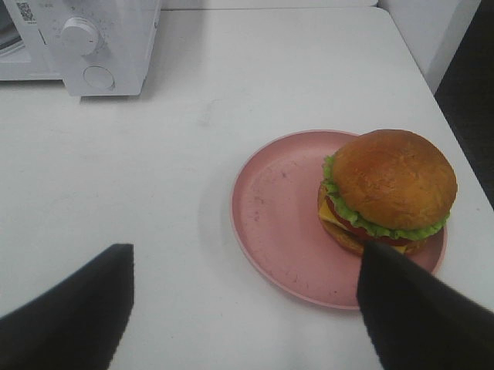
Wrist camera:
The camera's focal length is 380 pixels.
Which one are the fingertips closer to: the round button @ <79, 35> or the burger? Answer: burger
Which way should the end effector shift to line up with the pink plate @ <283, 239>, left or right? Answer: right
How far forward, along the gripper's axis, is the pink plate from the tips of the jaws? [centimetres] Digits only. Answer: 22.8
